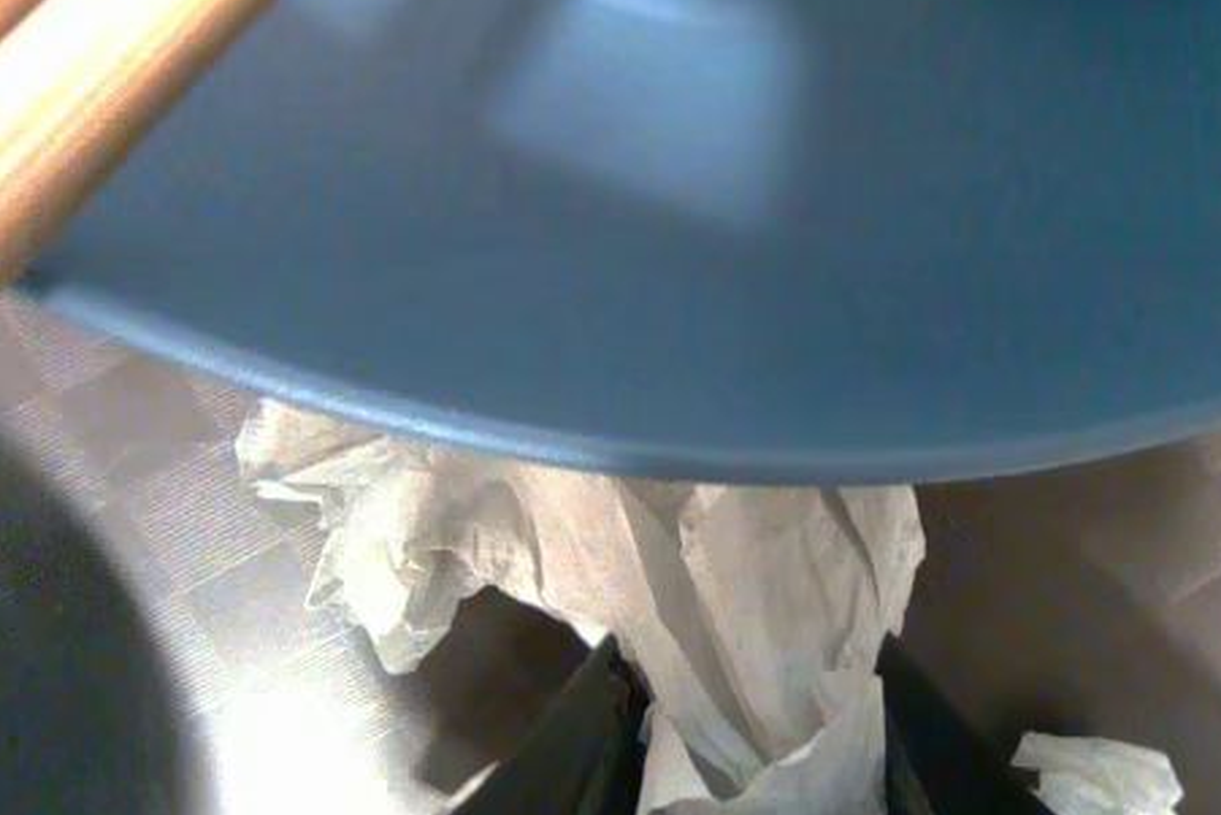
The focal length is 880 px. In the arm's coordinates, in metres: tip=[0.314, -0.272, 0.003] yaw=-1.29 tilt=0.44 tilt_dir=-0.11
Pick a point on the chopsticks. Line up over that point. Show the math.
Chopsticks: pixel (55, 58)
Where the gripper would land: (732, 670)
Error right in the picture ≈ -0.041 m
Error up in the picture ≈ 0.050 m
Picture right, in the arm's axes = (cos(yaw), sin(yaw)) = (cos(-1.29), sin(-1.29)) = (0.277, -0.961)
Picture up, in the arm's axes = (-sin(yaw), cos(yaw)) = (0.961, 0.277)
Move = error right × picture right + error up × picture up = -0.041 × (0.277, -0.961) + 0.050 × (0.961, 0.277) = (0.037, 0.053) m
Goal = tip + move = (0.314, -0.272) + (0.037, 0.053) = (0.351, -0.219) m
Length of the move = √(0.037² + 0.053²) = 0.065 m
Lined up before the move (within 0.02 m)? 0.065 ≥ 0.02, so no
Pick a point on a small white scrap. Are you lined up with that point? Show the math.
Small white scrap: pixel (1092, 781)
Where the gripper would land: (732, 670)
Error right in the picture ≈ 0.046 m
Error up in the picture ≈ -0.020 m
Picture right, in the arm's axes = (cos(yaw), sin(yaw)) = (cos(-1.29), sin(-1.29)) = (0.277, -0.961)
Picture up, in the arm's axes = (-sin(yaw), cos(yaw)) = (0.961, 0.277)
Move = error right × picture right + error up × picture up = 0.046 × (0.277, -0.961) + (-0.020) × (0.961, 0.277) = (-0.006, -0.050) m
Goal = tip + move = (0.314, -0.272) + (-0.006, -0.050) = (0.308, -0.322) m
Length of the move = √((-0.006)² + (-0.050)²) = 0.050 m
Lined up (within 0.02 m)? 0.050 ≥ 0.02, so no
